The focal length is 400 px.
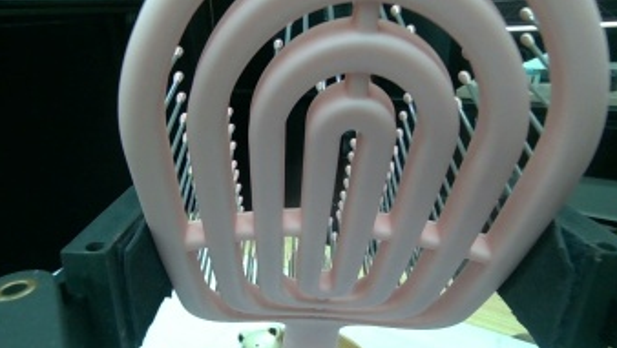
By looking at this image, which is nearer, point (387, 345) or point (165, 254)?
point (165, 254)

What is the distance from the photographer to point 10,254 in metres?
1.02

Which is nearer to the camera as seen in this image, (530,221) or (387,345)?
(530,221)

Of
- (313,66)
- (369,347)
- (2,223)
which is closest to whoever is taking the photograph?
(313,66)

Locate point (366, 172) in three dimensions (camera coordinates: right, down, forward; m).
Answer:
(0.010, 0.000, 0.069)

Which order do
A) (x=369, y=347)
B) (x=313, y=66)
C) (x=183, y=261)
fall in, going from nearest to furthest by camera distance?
(x=313, y=66)
(x=183, y=261)
(x=369, y=347)

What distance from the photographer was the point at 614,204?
4.619ft

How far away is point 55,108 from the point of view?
1.07 meters

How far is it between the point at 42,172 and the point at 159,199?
4.006 ft

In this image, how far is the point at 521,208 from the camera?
73mm

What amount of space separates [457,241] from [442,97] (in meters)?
0.03

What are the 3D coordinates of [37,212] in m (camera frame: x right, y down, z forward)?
(-0.760, 0.107, 1.071)

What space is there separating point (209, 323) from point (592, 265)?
0.40 meters

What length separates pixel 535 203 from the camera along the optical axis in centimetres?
7.1

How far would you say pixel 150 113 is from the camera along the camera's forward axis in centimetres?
6.5

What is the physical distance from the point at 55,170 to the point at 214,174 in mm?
1248

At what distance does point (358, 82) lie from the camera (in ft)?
0.21

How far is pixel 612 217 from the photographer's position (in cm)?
141.1

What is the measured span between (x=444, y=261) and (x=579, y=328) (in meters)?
0.03

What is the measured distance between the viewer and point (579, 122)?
0.205 ft

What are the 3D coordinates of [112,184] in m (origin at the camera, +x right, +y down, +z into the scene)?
(-0.646, 0.036, 1.276)

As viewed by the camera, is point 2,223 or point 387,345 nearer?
point 387,345

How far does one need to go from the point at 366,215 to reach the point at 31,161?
48.16 inches
